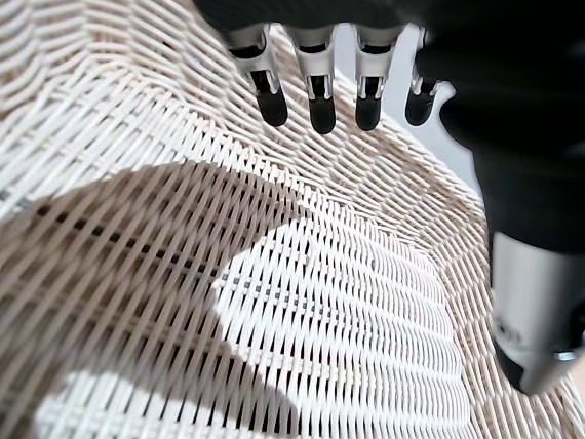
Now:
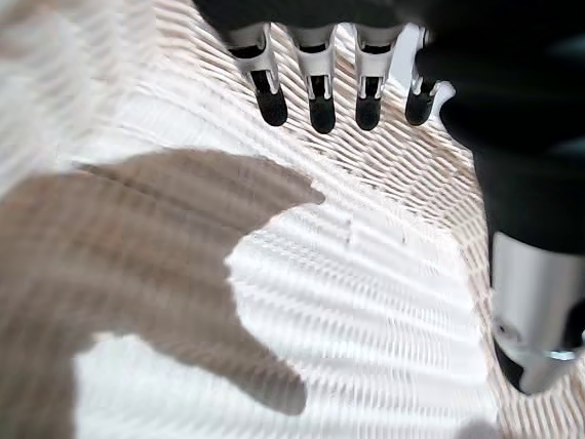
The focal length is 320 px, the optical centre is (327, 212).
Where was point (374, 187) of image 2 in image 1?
[341, 205]
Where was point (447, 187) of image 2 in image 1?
[421, 204]
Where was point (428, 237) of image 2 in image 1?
[403, 259]
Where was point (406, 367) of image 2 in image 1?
[378, 416]
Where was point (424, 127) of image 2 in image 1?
[395, 139]
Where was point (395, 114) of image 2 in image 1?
hidden
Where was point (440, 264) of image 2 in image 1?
[417, 288]
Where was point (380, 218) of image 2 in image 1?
[348, 240]
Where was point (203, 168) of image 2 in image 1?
[127, 184]
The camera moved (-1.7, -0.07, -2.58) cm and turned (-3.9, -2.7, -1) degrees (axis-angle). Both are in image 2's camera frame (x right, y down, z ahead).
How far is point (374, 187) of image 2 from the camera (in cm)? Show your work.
Match in image 1: (341, 205)
Lens distortion: small
With the camera's turn undone = (341, 205) rotated by (3.9, 2.7, 1) degrees = (357, 183)
Parallax in x = 357 - 374 = -17 px
Pixels from centre = 357 - 327 = 30 px
Depth = (focal length * move right - pixels from centre * move ahead) / parallax = (320 * (-1.7) - 30 * (-2.58)) / (-17) = (-544 - (-77.4)) / (-17) = -466.6 / (-17) = 27.4 cm
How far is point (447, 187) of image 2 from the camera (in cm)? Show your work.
Match in image 1: (421, 204)
Lens distortion: small
With the camera's turn undone = (421, 204) rotated by (3.9, 2.7, 1) degrees = (438, 184)
Parallax in x = 438 - 447 = -9 px, too small to triangulate
Depth: about 28.7 cm
